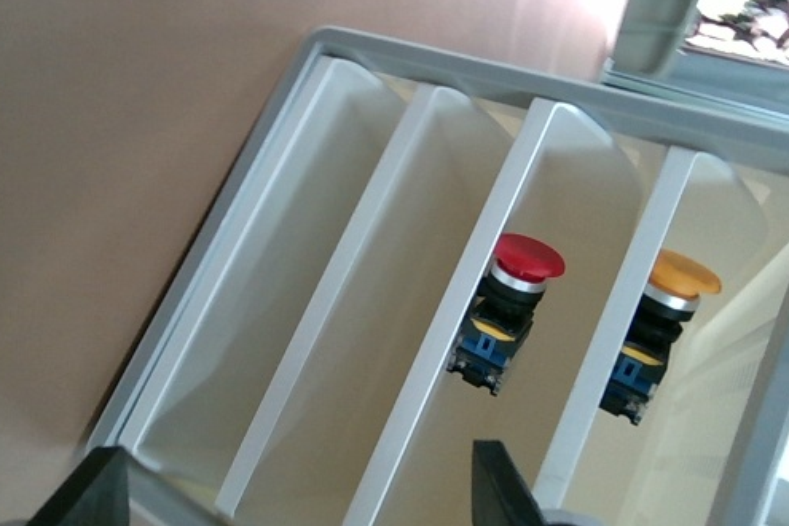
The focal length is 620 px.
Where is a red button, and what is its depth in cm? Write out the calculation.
Position in the image: (525, 259)
Endpoints: (496, 244), (559, 275)
Size in pixels = sqrt((559 - 496)^2 + (275 - 244)^2) = 70 px
Actual size: about 3.3 cm
Distance = focal length * actual size / size in pixels = 620 * 3.3 / 70 = 29.2 cm
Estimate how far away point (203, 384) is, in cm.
35.5
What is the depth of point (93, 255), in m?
0.29
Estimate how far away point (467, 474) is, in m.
0.30
